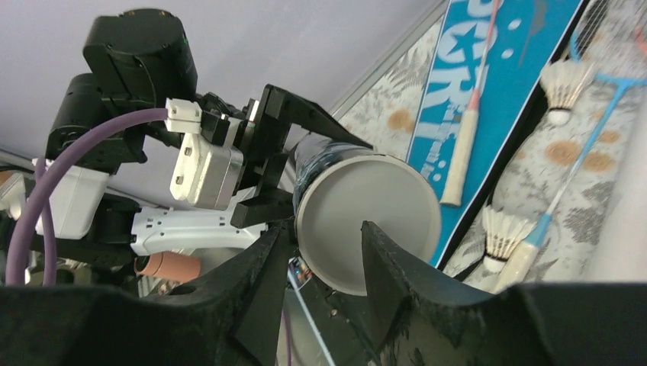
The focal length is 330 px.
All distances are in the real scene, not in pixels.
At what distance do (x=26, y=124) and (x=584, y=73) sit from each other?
88.1 cm

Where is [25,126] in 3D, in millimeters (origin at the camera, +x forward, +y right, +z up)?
(567, -523, 105)

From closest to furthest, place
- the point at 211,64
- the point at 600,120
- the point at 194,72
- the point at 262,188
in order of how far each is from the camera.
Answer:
the point at 194,72
the point at 262,188
the point at 600,120
the point at 211,64

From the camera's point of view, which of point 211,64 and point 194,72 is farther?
point 211,64

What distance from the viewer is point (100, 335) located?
0.03 m

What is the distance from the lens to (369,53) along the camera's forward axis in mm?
793

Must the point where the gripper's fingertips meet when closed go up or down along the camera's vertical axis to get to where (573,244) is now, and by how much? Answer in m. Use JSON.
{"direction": "down", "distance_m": 0.055}

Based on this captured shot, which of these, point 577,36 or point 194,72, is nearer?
point 194,72

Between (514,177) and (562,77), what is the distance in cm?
15.0

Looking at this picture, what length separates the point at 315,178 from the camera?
145 millimetres

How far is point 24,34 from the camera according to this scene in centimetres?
49.2

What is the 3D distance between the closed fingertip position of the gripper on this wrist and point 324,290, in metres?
0.47

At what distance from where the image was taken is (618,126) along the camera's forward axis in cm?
43.6

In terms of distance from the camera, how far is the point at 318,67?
29.79 inches

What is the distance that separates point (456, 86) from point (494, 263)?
319 millimetres

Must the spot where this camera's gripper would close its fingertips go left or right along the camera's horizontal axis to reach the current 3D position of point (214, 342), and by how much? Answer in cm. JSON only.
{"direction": "left", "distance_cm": 1.8}

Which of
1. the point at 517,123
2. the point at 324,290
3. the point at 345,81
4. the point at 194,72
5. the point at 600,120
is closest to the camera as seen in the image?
the point at 194,72

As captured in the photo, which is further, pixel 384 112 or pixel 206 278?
pixel 384 112

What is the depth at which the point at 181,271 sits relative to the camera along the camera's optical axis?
2.577 feet

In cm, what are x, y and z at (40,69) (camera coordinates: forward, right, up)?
(52.6, -46.1, 19.0)

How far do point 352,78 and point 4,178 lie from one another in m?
0.72

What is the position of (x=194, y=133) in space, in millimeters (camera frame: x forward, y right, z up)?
(202, -81, 33)

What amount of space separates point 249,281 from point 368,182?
8.2 centimetres

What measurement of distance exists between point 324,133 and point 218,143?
109 millimetres

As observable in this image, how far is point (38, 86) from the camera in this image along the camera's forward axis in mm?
539

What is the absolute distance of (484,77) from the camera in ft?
1.85

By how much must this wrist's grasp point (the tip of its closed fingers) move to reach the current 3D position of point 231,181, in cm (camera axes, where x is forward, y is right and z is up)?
(6.7, -6.2, 2.2)
